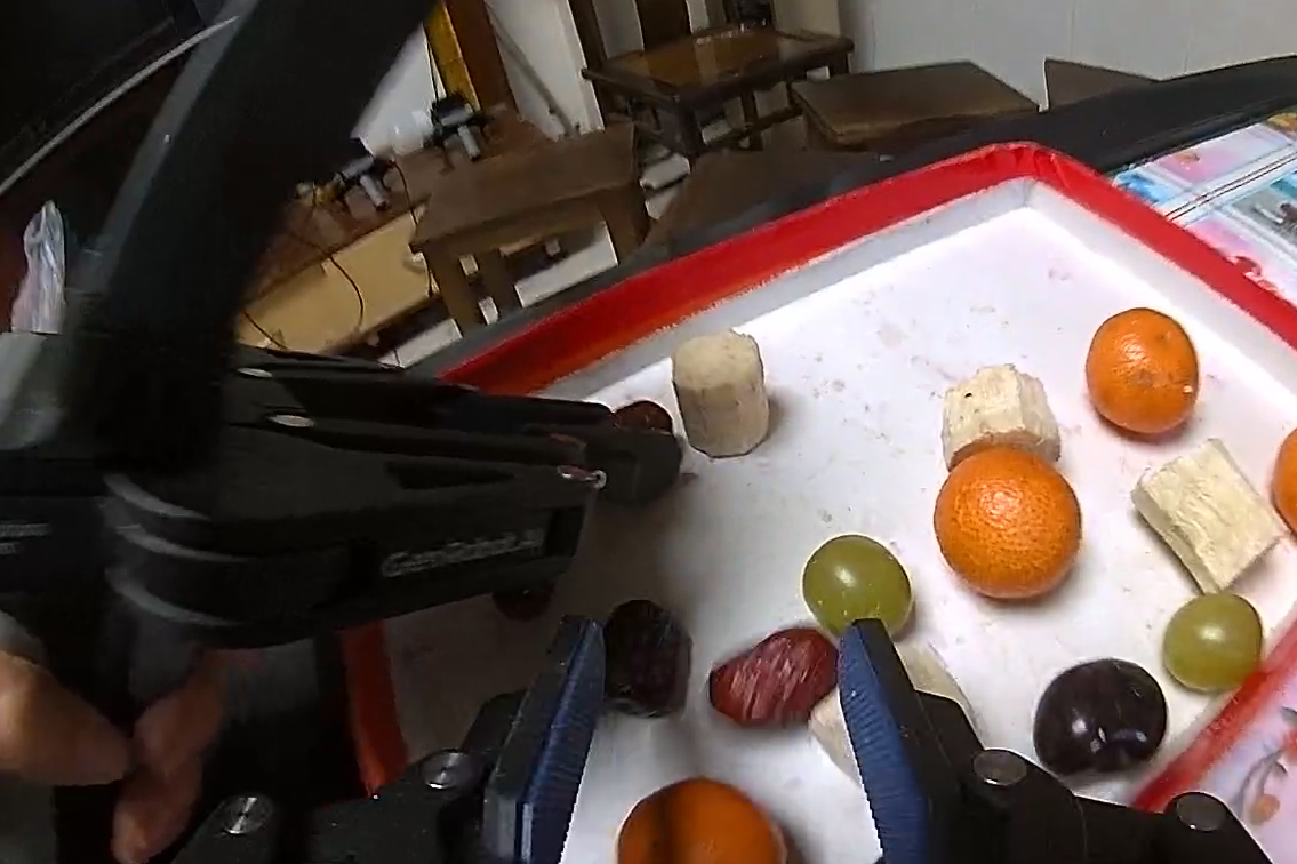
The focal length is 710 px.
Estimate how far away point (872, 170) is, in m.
0.312
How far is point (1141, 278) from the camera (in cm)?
23.1
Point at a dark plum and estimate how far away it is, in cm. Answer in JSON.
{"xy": [1098, 716], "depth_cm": 11.9}
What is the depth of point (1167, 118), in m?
0.332
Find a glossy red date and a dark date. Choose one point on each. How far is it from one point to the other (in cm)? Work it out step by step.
Glossy red date: pixel (773, 678), depth ≈ 14.1 cm
Dark date: pixel (649, 658), depth ≈ 15.4 cm
Difference in the image plane ≈ 2.7 cm
Depth difference = 15.4 − 14.1 = 1.3 cm
Distance = √(difference in the image plane² + depth difference²) = √(2.7² + 1.3²) = 3.0 cm
